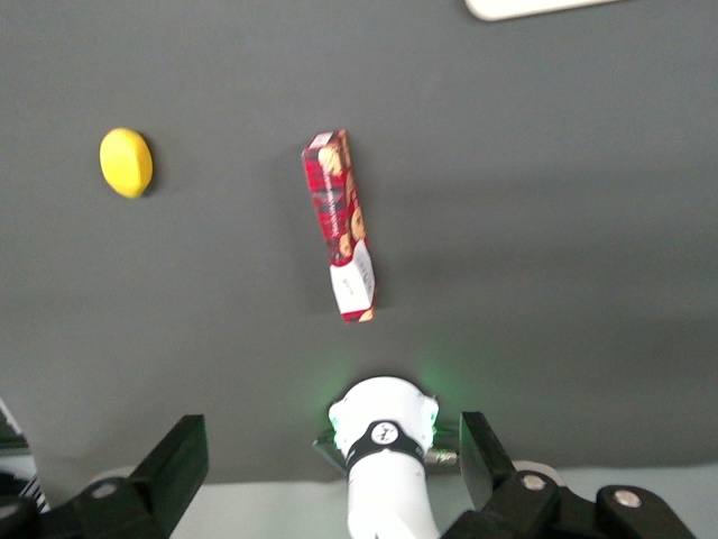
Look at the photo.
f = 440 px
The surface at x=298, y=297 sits 64.7 cm from the camera.
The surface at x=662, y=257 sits 60.3 cm from the camera.
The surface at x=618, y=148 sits 54.0 cm from the camera.
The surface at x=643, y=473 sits 78.3 cm from the camera.
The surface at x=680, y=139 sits 53.0 cm from the camera.
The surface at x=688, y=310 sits 63.9 cm from the camera.
